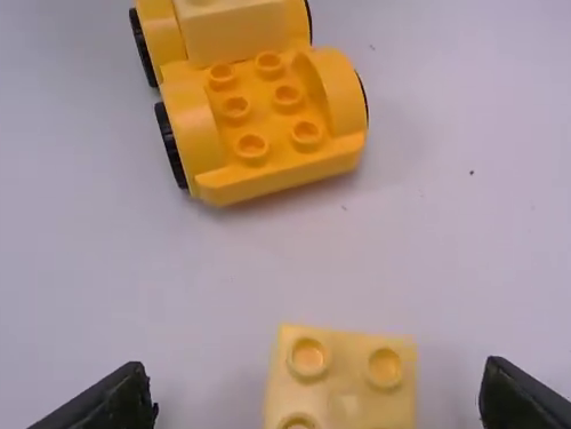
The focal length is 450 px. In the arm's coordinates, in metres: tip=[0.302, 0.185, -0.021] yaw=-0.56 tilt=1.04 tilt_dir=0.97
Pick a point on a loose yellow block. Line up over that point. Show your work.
Loose yellow block: at (340, 403)
Going straight down, the gripper lands at: (316, 384)
Error right in the picture ≈ 0.005 m
Error up in the picture ≈ -0.004 m
Picture right, in the arm's axes = (cos(yaw), sin(yaw)) = (cos(-0.56), sin(-0.56)) = (0.847, -0.531)
Picture up, in the arm's axes = (-sin(yaw), cos(yaw)) = (0.531, 0.847)
Move = error right · picture right + error up · picture up = 0.005 · (0.847, -0.531) + (-0.004) · (0.531, 0.847) = (0.002, -0.006) m
New position = tip + move = (0.302, 0.185) + (0.002, -0.006) = (0.304, 0.179) m
Distance to move = √(0.002² + (-0.006)²) = 0.006 m
Lined up to begin with (within 0.02 m)? 0.006 < 0.02, so yes
